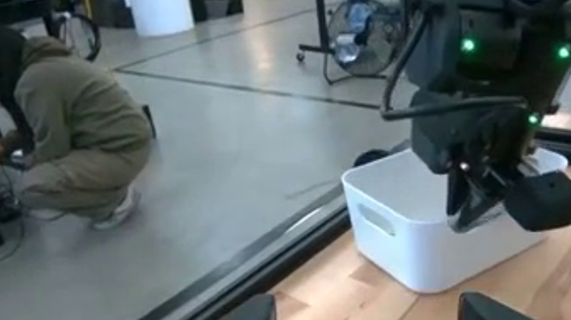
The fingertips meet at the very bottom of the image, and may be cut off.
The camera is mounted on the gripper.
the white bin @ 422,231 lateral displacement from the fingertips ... 7.8 cm to the right.
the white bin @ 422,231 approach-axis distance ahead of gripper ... 33.6 cm.
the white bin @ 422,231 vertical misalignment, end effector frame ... 11.3 cm down.
